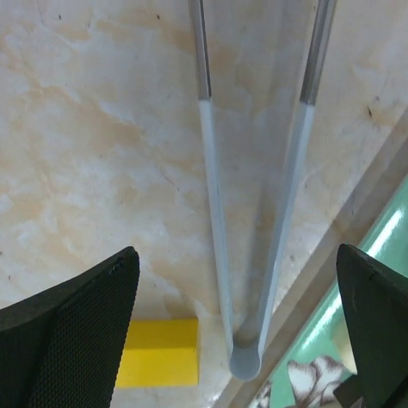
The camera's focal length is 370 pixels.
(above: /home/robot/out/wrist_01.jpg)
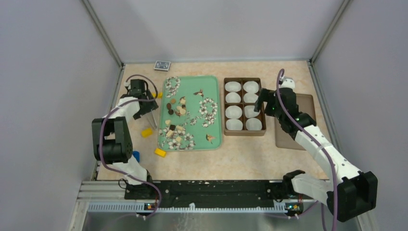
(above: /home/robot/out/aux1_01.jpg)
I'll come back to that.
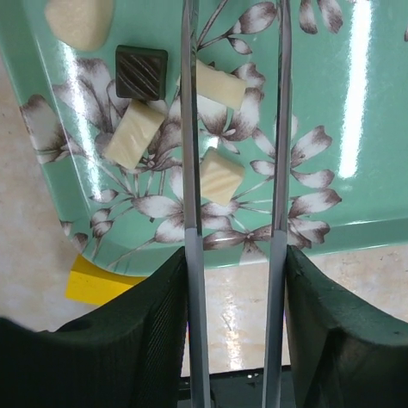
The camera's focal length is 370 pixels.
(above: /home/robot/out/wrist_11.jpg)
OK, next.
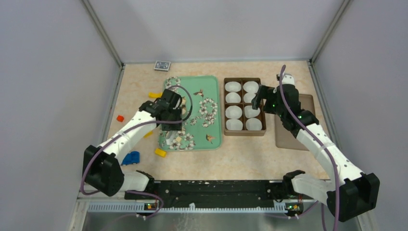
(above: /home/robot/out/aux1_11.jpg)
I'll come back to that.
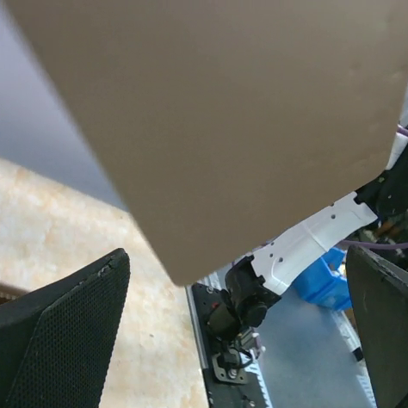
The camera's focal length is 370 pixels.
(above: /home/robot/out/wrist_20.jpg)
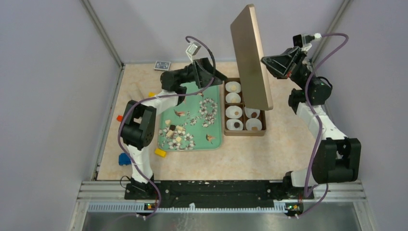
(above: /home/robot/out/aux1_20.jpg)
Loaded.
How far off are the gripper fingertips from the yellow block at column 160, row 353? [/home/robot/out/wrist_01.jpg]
About 7.8 cm.
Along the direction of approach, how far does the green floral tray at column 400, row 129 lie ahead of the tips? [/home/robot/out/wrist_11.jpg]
Something like 10.7 cm.
